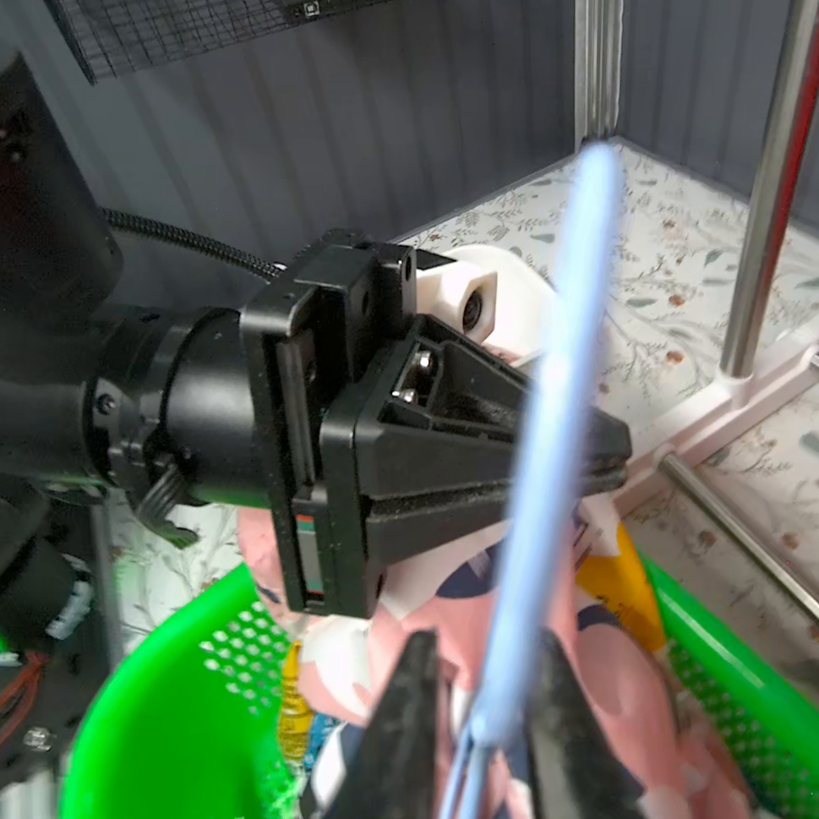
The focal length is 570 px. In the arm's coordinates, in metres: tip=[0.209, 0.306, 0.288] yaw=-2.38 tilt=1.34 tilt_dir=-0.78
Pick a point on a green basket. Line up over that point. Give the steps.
Green basket: pixel (178, 783)
Where the gripper would land: (492, 663)
Gap right in the image ≈ -0.177 m
Gap up in the image ≈ 0.040 m (as if seen from straight overhead; perspective puts the point's pixel below the landing spot)
Image right, in the arm's axes = (cos(yaw), sin(yaw)) = (cos(-2.38), sin(-2.38)) = (-0.724, -0.690)
Image up, in the arm's axes = (-sin(yaw), cos(yaw)) = (0.690, -0.724)
Move = gap right × image right + gap up × image up = -0.177 × (-0.724, -0.690) + 0.040 × (0.690, -0.724) = (0.156, 0.093) m
New position = tip + move = (0.209, 0.306) + (0.156, 0.093) = (0.365, 0.399) m
Length of the move = √(0.156² + 0.093²) = 0.182 m
Lined up already (within 0.02 m)? 0.182 ≥ 0.02, so no
